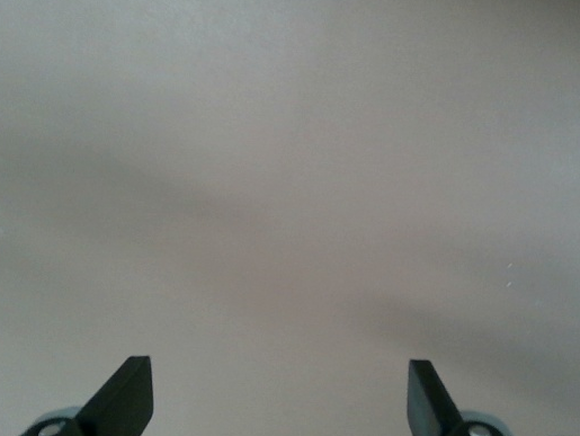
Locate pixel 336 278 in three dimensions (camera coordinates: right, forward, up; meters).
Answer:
(0.047, 0.443, -0.062)

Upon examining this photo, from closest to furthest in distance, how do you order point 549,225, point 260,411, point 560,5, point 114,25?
point 560,5, point 549,225, point 114,25, point 260,411

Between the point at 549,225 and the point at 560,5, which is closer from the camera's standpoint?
the point at 560,5

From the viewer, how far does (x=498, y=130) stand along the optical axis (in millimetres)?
383

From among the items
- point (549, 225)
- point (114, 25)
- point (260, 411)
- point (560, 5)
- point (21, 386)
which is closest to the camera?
point (560, 5)

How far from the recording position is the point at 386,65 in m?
0.391

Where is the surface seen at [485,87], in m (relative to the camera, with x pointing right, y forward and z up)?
(0.175, 0.377, 0.117)

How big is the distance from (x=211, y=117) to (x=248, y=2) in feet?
0.371

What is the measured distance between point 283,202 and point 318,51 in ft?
0.484

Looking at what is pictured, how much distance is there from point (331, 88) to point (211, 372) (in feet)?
1.093

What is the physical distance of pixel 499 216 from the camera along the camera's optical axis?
0.398 meters

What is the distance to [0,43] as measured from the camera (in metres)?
0.464

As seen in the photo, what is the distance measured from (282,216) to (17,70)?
12.57 inches

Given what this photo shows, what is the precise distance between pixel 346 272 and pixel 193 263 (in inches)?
6.43

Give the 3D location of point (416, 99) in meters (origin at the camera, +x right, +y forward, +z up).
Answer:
(0.116, 0.392, 0.109)

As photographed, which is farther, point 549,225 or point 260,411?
point 260,411

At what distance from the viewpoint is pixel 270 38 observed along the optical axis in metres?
0.407

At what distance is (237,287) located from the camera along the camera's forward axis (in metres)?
0.467

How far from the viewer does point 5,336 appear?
54.4 cm

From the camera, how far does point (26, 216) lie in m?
0.502

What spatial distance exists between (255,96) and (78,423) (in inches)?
13.76

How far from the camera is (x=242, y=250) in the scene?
0.457 m
